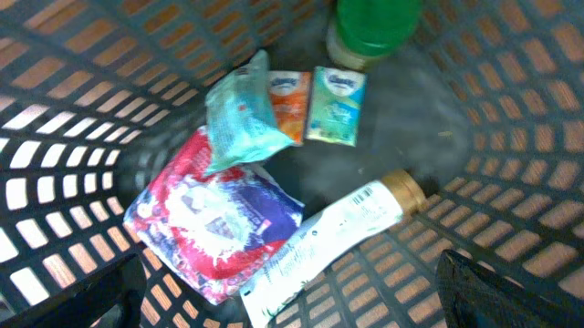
### If someone who confuses left with right were asked to point at the object on the left here, which would they point at, the green packet at (339, 85) or the teal pouch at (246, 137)?
The green packet.

### Sweeping your gaze from the left side of the picture, which of the green packet at (339, 85) or the teal pouch would you notice earlier?
The teal pouch.

### Viewing this photo on a small screen that starts at the top and scrolls down, which of the teal pouch or the green packet at (339, 85) comes into view first?
The green packet.

